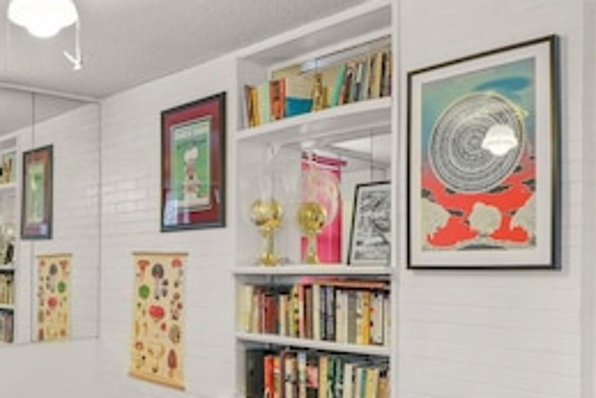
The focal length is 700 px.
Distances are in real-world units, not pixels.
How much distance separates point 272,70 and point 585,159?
168 cm

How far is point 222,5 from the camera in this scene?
2997 millimetres

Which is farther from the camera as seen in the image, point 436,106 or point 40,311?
point 40,311

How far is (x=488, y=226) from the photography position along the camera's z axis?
8.45 feet

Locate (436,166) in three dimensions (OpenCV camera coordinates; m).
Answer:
(0.49, -0.10, 2.73)

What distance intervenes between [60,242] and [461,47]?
2544mm

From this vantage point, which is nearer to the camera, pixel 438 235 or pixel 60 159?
pixel 438 235

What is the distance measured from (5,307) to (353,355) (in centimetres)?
206

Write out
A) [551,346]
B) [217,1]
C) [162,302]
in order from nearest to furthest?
[551,346], [217,1], [162,302]

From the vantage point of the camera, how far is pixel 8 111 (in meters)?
3.98

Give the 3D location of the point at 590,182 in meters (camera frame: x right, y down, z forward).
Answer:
(0.91, -0.03, 2.43)

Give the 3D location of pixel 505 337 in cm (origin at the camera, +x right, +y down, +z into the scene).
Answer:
(70, 49, 252)

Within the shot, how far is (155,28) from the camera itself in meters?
3.20

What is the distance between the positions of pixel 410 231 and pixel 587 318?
2.29 feet

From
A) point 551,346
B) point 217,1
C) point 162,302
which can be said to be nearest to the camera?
point 551,346

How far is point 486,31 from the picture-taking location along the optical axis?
8.89 ft

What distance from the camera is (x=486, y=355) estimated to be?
2565mm

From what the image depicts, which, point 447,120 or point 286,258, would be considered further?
point 286,258

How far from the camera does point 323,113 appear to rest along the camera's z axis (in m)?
3.14

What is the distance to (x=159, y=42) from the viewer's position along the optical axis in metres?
3.38

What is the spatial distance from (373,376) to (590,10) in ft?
4.94

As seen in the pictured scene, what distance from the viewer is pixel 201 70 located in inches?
147

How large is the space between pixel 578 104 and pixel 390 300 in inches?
38.7
